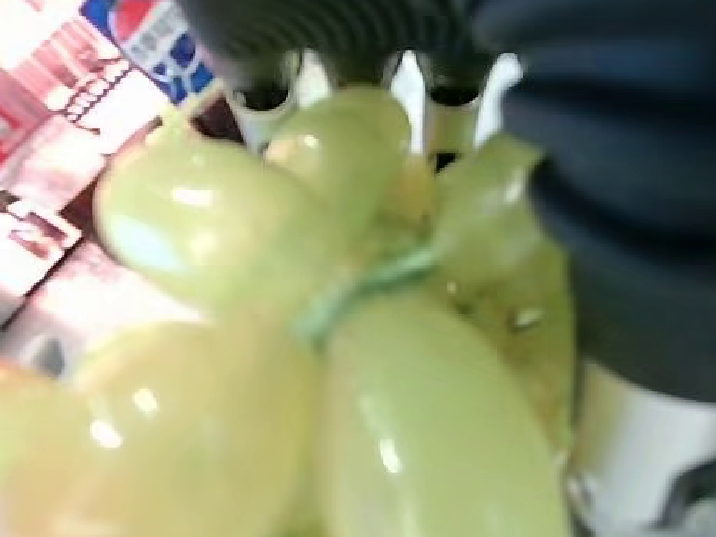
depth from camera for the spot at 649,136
around 4.6 centimeters

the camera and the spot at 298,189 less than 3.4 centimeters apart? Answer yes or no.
no

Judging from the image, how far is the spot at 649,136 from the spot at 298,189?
around 5.1 centimeters

